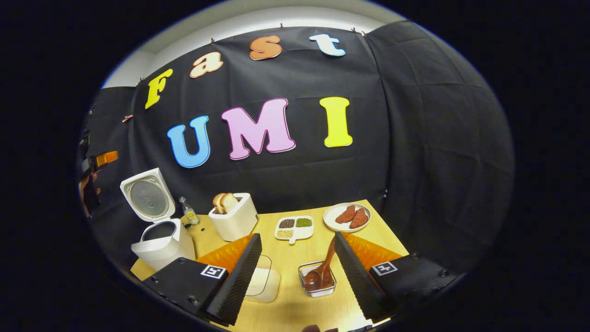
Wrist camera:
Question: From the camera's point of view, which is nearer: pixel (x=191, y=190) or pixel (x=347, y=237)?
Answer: Pixel (x=347, y=237)

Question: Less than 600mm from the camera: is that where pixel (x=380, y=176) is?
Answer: No

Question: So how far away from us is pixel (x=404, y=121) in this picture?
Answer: 628mm

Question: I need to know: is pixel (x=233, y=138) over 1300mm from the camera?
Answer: No

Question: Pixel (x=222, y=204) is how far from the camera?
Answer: 491mm

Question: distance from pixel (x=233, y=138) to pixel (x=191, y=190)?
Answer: 488mm

